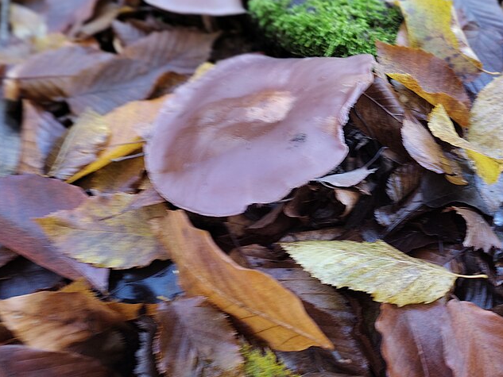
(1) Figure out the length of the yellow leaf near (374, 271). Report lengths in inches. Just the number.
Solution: 2.9
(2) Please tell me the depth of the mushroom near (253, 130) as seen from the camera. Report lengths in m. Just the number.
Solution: 0.272
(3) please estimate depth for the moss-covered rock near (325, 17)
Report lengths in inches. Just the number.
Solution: 13.3
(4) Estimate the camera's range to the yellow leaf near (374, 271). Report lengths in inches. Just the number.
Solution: 10.0
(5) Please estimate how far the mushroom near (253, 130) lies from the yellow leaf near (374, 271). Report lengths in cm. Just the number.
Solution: 7.0
